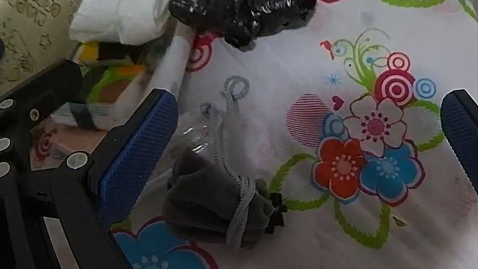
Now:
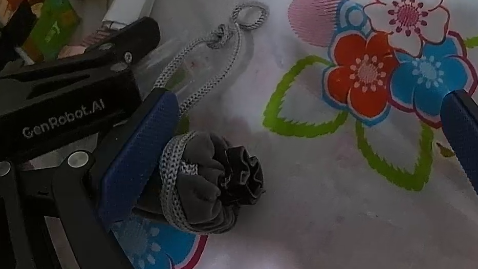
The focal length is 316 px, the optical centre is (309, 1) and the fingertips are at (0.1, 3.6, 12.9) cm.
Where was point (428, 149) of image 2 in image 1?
[386, 221]
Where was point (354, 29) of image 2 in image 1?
[335, 136]
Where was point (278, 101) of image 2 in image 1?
[277, 183]
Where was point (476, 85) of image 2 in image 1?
[423, 177]
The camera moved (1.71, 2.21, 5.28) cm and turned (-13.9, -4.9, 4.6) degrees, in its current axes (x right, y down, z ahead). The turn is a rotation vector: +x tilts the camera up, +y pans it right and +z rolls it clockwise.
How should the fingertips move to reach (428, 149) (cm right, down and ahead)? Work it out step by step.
Match in image 1: (386, 221)
Lens distortion: too large to triangulate
Depth ≈ 11.1 cm
Right of the camera ≈ 4.8 cm
Down from the camera ≈ 5.9 cm
From the fingertips = (right, down, depth) - fingertips = (4.8, 5.9, 11.1) - (0.1, 3.6, 12.9) = (4.7, 2.3, -1.8) cm
Would closing now pinch that exact spot? maybe
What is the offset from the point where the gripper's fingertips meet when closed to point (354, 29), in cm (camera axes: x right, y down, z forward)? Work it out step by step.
Match in image 1: (335, 136)
Lens distortion: too large to triangulate
Depth ≈ 14.4 cm
Right of the camera = (x - centre x) * depth / focal length = (354 - 309) * 14.4 / 316 = 2.1 cm
Down from the camera = (y - centre y) * depth / focal length = (29 - 1) * 14.4 / 316 = 1.3 cm
From the fingertips = (right, down, depth) - fingertips = (2.1, 1.3, 14.4) - (0.1, 3.6, 12.9) = (2.0, -2.3, 1.5) cm
Would closing now pinch that exact spot? no
